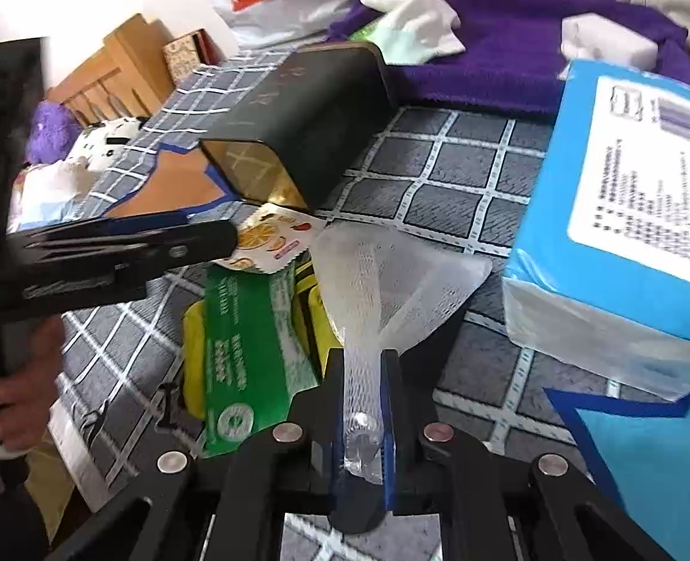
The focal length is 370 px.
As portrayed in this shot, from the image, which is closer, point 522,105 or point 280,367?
point 280,367

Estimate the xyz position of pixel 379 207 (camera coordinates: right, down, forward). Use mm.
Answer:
(20, -42, 211)

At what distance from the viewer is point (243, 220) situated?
9.79 inches

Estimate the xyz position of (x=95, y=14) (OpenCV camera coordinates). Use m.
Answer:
(-0.800, -0.813, 0.733)

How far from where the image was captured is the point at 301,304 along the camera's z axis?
176 mm

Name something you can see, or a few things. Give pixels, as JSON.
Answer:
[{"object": "white mesh pouch", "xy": [394, 278]}, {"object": "light blue star", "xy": [686, 452]}]

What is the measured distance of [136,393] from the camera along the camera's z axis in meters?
0.20

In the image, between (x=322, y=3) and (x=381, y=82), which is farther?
(x=322, y=3)

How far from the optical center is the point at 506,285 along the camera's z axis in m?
0.11

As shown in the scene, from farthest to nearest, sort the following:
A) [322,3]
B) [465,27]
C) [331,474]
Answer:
1. [322,3]
2. [465,27]
3. [331,474]

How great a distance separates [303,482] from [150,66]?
1.03 meters

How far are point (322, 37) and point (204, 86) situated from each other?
0.565 feet

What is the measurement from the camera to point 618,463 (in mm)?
102

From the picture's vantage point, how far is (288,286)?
186 millimetres

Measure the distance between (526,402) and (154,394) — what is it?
200mm

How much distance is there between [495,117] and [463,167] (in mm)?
58

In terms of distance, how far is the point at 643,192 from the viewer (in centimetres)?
9.9

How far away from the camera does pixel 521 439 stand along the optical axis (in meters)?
0.12
